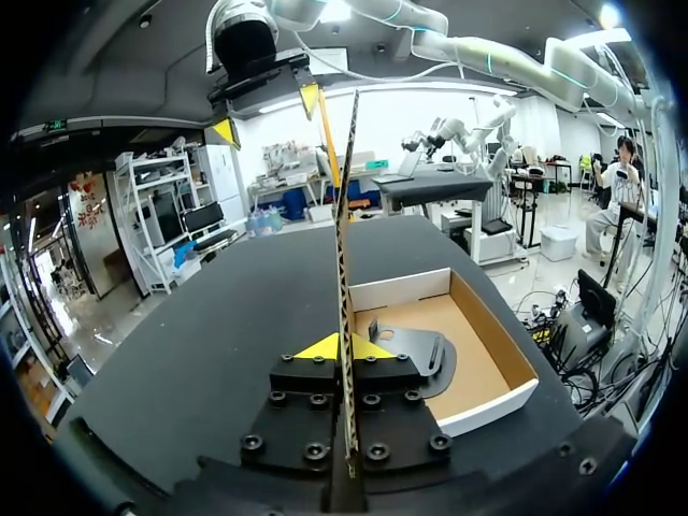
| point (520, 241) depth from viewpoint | 169 centimeters. |
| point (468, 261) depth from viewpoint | 36 centimeters. |
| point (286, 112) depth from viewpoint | 418 centimeters. |
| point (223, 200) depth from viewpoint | 363 centimeters. |
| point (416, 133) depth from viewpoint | 194 centimeters. |
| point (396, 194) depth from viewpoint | 125 centimeters. |
